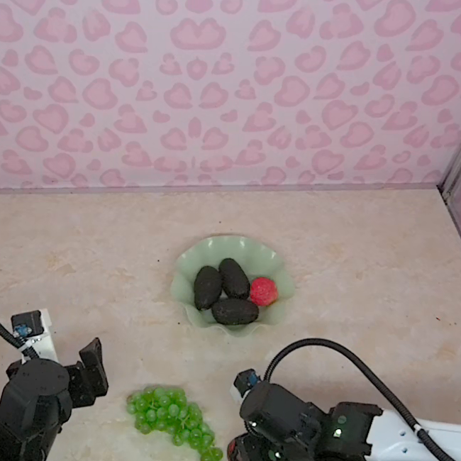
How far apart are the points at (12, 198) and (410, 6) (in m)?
0.901
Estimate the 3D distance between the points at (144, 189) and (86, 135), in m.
0.187
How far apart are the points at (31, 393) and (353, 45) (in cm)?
84.4
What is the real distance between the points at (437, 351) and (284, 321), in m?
0.280
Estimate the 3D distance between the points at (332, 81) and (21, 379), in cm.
83.2
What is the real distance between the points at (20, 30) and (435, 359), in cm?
96.4
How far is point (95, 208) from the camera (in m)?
1.212
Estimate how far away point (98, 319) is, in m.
1.021
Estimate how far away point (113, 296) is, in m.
1.055
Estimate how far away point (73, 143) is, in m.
1.166
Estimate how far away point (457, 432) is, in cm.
52.7
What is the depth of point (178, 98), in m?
1.087
